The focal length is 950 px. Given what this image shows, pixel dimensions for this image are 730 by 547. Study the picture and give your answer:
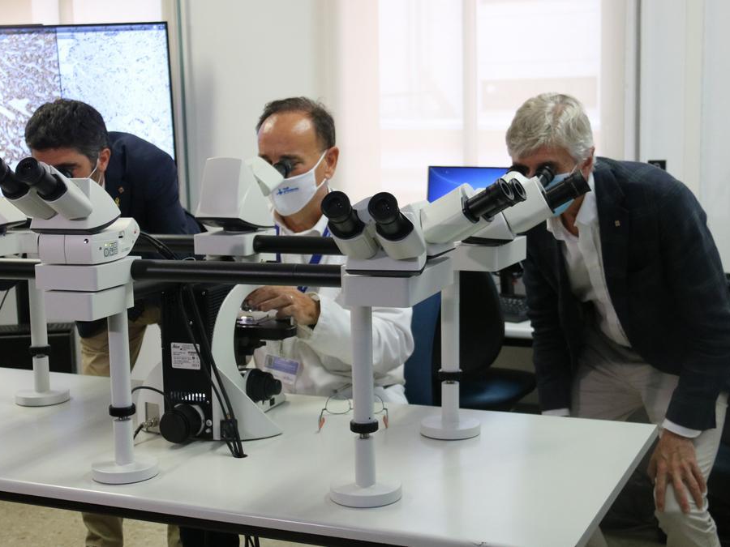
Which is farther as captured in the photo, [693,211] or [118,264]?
[693,211]

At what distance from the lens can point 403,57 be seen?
4.10 meters

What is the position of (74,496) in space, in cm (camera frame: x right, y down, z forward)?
(-48, 37, 154)

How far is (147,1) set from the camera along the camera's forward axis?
4.49m

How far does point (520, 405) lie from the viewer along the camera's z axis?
423 centimetres

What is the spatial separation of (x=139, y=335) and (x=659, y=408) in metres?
1.51

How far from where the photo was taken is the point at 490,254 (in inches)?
66.0

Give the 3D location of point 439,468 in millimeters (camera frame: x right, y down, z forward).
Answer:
(125, 330, 1601)

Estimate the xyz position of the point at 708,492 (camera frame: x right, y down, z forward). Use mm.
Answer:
(982, 627, 2738)

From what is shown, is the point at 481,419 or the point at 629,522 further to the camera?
the point at 629,522

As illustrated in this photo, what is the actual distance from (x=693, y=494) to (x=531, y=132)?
87 centimetres

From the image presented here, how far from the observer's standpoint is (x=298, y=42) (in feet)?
14.0

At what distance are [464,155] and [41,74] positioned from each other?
1918 mm

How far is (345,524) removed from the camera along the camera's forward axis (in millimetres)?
1376

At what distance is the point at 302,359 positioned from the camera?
7.24 feet

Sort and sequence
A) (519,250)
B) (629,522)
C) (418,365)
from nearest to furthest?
1. (519,250)
2. (418,365)
3. (629,522)

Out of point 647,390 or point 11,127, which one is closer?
point 647,390

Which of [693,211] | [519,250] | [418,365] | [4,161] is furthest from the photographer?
[418,365]

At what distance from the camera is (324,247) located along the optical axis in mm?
1750

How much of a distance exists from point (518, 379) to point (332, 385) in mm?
1129

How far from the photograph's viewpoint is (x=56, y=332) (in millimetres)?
3812

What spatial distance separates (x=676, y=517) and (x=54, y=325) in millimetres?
2688

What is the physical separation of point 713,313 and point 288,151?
104cm
